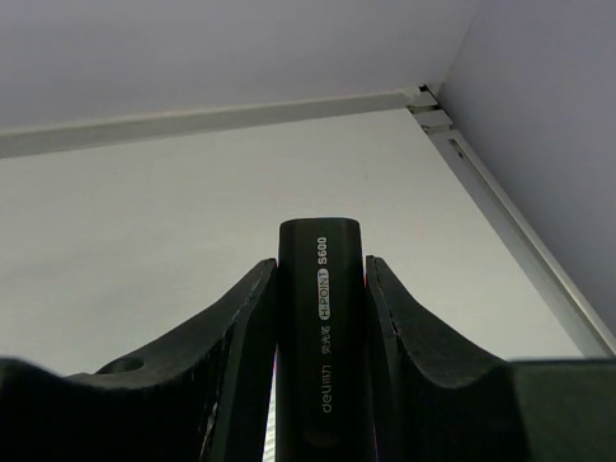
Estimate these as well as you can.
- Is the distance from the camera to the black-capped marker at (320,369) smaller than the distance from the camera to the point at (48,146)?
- yes
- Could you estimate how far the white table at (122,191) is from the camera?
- approx. 34.6 cm
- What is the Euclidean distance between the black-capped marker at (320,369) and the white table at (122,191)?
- approx. 26.4 cm
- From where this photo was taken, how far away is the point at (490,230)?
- approx. 38.7 cm
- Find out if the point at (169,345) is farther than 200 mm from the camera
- no
